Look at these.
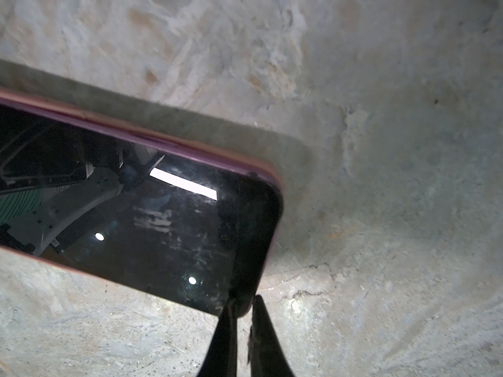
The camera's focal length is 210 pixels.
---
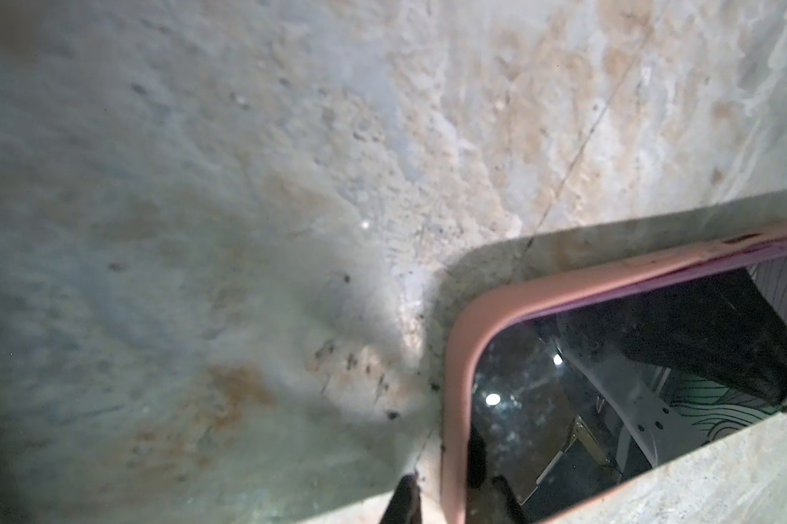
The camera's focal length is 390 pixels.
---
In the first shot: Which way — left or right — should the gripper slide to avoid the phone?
Right
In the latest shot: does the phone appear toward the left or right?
Right
